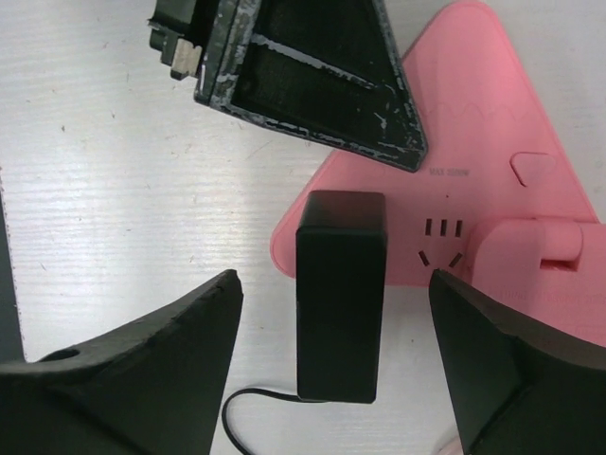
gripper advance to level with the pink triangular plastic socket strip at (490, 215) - 36 mm
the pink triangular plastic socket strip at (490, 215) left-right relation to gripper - Right
